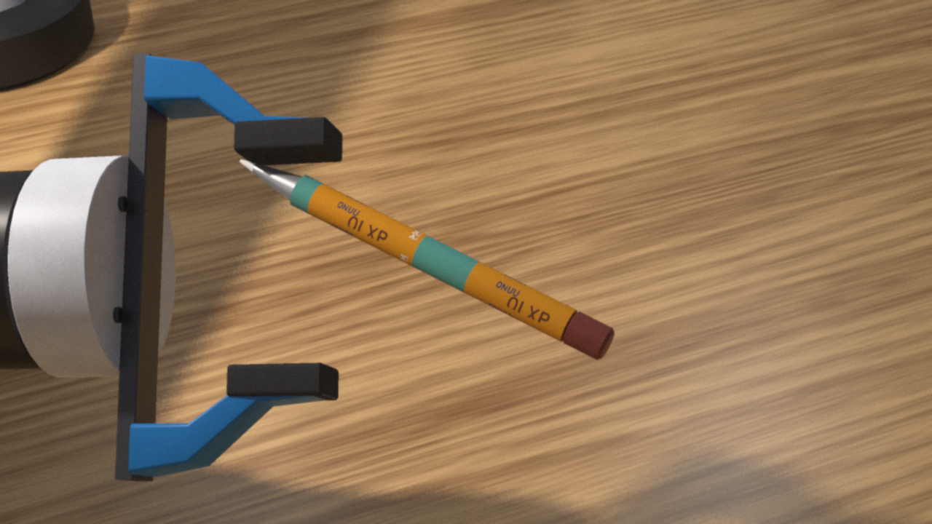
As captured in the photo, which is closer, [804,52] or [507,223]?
[507,223]

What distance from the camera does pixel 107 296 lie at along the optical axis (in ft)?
1.400

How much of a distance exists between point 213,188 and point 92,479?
0.197 meters

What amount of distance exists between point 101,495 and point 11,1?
35.0 centimetres

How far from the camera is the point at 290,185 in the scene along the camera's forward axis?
0.437 meters

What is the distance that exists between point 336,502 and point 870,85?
0.401 meters

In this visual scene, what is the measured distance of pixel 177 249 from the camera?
0.662m

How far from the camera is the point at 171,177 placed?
0.710 meters

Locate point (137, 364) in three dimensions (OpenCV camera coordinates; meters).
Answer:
(-0.098, 0.031, 0.432)

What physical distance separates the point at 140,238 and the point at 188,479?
13.9cm

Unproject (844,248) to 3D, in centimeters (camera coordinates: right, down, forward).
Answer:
(17.2, -0.6, 65.7)

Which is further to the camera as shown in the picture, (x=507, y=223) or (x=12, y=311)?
(x=507, y=223)

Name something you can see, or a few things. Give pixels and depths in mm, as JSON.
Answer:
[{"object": "pen", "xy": [440, 261], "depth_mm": 423}]

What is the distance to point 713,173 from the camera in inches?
27.85

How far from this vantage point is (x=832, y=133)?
2.413 ft

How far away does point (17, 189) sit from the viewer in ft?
1.417

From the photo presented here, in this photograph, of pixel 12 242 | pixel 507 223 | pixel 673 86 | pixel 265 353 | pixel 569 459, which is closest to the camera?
pixel 12 242

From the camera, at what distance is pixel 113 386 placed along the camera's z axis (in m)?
0.588
